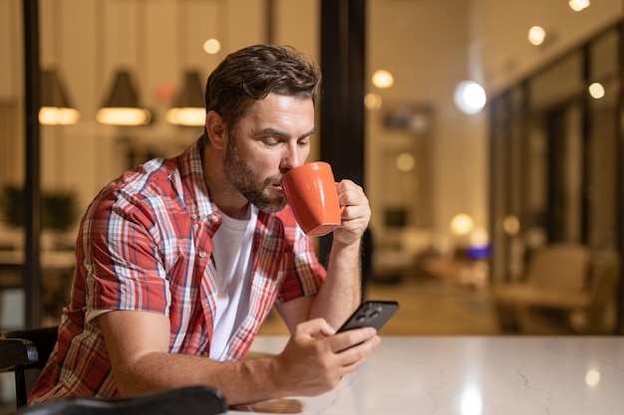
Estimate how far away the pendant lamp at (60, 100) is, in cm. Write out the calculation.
Endpoints: (53, 69), (53, 125)
Real span ~ 26.0 cm
Span in the image = 125 - 69 = 56 px
Focal length ~ 750 px
Distance from the camera = focal length * real span / span in the image = 750 * 26.0 / 56 = 348.2 cm
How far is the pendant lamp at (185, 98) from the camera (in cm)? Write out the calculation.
Endpoints: (188, 69), (189, 126)
Real span ~ 28.5 cm
Span in the image = sqrt((189 - 188)**2 + (126 - 69)**2) = 57 px
Distance from the camera = focal length * real span / span in the image = 750 * 28.5 / 57 = 375.0 cm
